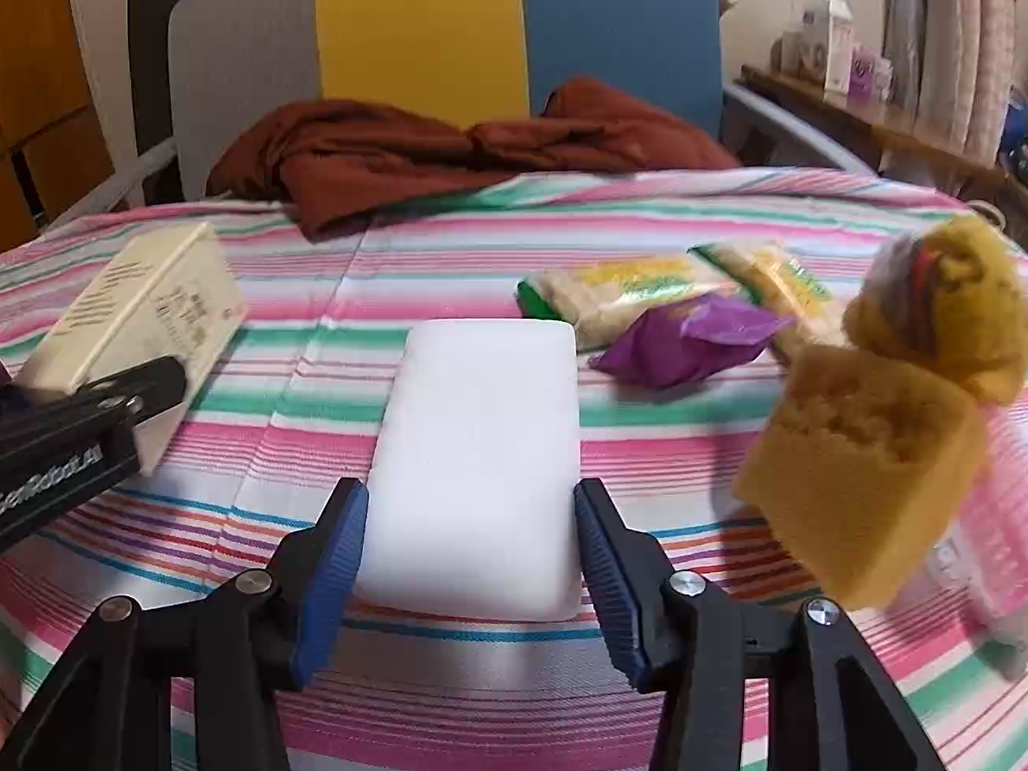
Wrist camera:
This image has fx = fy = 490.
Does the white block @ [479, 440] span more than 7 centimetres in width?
no
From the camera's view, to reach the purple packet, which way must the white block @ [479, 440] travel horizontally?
right
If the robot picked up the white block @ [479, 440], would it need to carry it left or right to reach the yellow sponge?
right
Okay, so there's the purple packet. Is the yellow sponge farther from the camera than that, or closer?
closer
